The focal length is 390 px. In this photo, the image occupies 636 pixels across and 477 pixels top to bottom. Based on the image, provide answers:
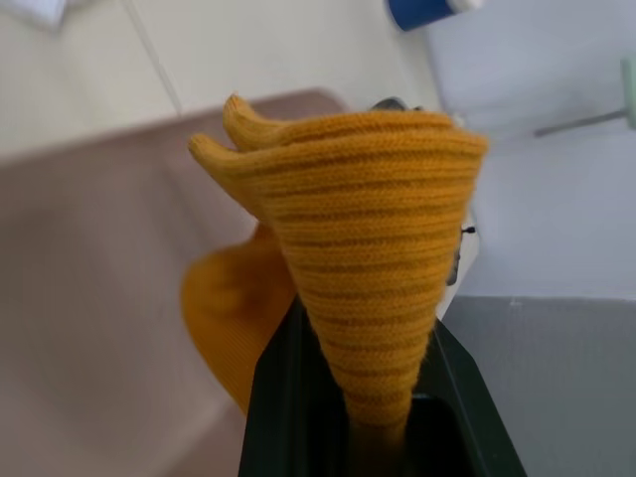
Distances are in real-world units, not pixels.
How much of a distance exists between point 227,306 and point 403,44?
0.484 metres

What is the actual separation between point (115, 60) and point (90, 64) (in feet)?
0.048

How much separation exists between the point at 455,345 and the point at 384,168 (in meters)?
0.035

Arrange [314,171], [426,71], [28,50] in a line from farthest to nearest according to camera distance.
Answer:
[426,71], [28,50], [314,171]

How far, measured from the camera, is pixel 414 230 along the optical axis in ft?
0.172

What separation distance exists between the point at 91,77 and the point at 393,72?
0.356 m

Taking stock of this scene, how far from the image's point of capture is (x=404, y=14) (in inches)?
16.36

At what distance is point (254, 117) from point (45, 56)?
0.582 ft

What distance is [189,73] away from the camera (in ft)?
0.820

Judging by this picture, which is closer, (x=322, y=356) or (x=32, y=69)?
(x=322, y=356)

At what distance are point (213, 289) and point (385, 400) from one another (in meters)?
0.073

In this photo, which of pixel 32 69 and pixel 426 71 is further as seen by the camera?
pixel 426 71

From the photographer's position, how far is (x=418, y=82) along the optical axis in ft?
1.721

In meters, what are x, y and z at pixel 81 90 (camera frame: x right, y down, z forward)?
(-0.123, -0.076, 0.200)

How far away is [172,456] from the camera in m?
0.212

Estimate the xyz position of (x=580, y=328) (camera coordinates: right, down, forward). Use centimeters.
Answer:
(35.7, 12.4, 52.5)

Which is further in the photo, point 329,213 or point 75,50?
point 75,50

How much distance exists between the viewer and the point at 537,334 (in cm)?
54.9

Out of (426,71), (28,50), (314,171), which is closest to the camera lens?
(314,171)

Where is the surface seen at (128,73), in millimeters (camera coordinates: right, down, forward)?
(-108, -93, 220)

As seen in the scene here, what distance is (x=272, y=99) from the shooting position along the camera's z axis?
0.304m

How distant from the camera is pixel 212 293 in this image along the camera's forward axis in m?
0.115

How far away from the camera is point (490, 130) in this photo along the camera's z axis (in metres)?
0.475
